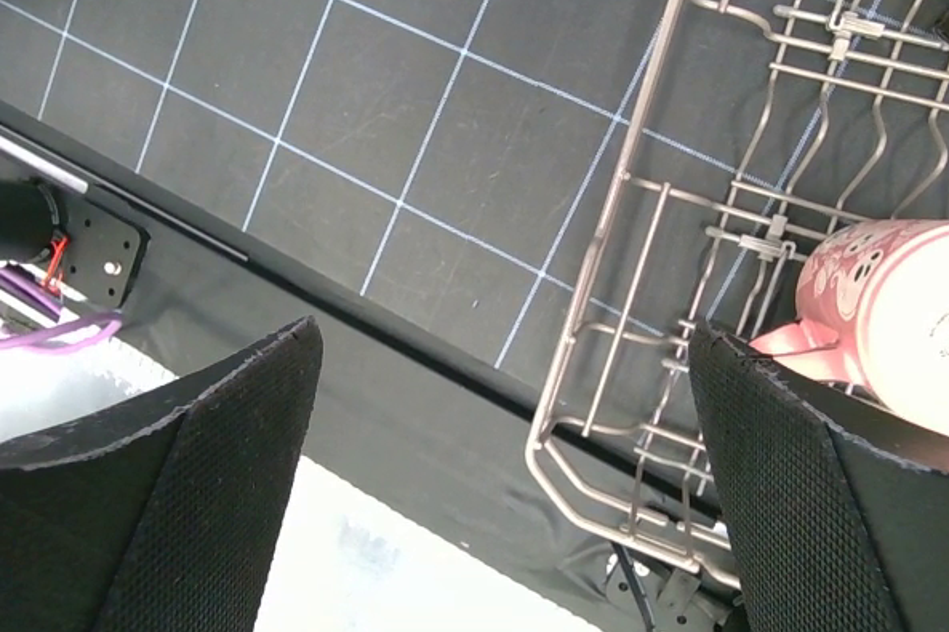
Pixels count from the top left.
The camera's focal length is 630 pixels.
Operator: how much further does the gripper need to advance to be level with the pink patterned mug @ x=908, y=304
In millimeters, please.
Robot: 57mm.
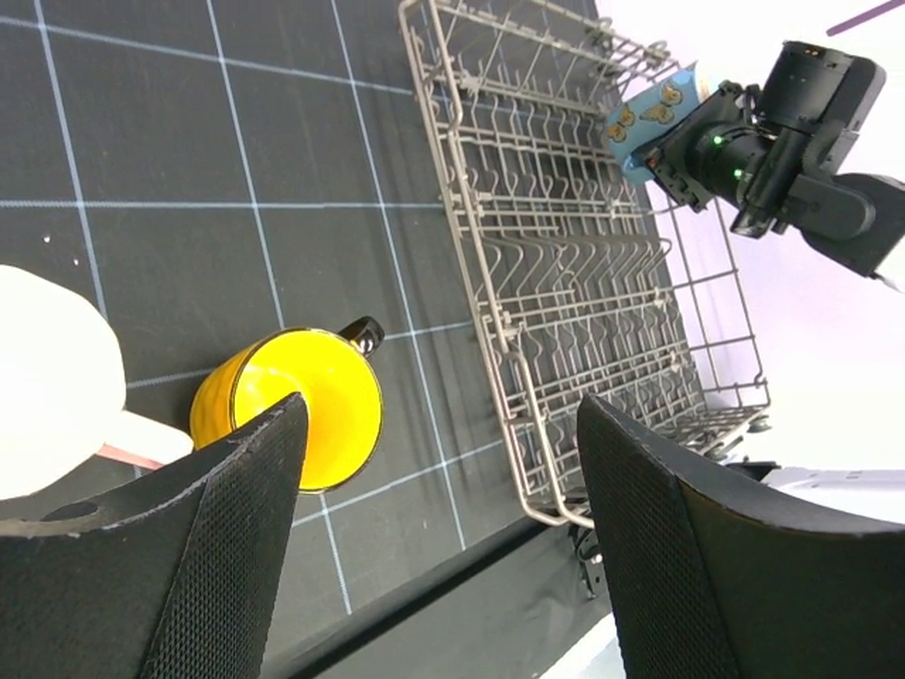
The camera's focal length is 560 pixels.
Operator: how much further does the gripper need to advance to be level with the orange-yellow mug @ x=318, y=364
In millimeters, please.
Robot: 118mm.
